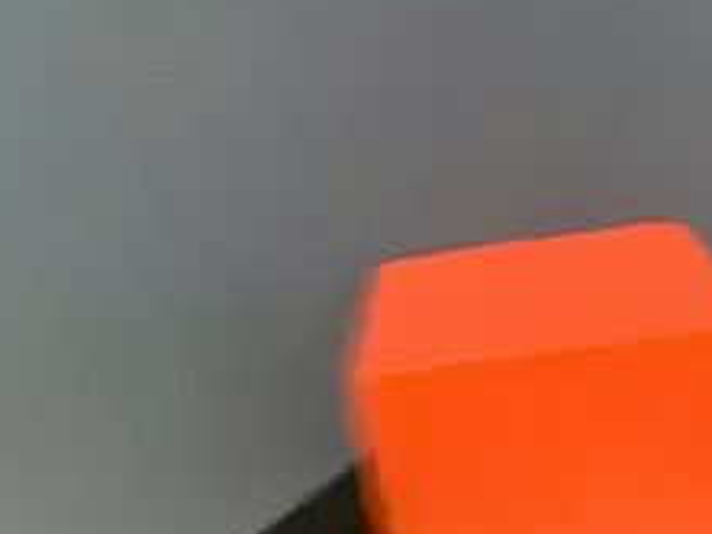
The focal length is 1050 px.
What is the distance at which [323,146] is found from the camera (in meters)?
0.105

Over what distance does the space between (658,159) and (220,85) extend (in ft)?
0.143

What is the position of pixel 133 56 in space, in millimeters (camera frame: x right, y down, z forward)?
(-21, -20, 105)

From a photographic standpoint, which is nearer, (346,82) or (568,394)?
(568,394)

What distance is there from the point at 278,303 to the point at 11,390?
30 millimetres

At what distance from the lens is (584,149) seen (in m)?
0.103

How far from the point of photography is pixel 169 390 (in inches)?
4.48

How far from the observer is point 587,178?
0.104 m

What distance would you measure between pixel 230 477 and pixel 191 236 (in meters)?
0.027

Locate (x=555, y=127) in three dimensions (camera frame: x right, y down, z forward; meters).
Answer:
(0.020, -0.014, 0.103)

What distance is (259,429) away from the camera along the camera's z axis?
11.4 cm

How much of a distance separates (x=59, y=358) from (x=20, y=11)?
1.38 inches

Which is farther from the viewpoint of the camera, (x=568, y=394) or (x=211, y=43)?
(x=211, y=43)

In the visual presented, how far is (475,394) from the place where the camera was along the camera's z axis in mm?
77

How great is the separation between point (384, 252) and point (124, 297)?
0.090 ft

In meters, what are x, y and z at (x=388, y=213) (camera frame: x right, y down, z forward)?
(0.004, -0.005, 0.106)

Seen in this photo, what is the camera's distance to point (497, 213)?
0.346ft

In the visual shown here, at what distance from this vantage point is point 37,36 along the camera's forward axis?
0.344ft

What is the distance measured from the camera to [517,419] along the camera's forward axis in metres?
0.078
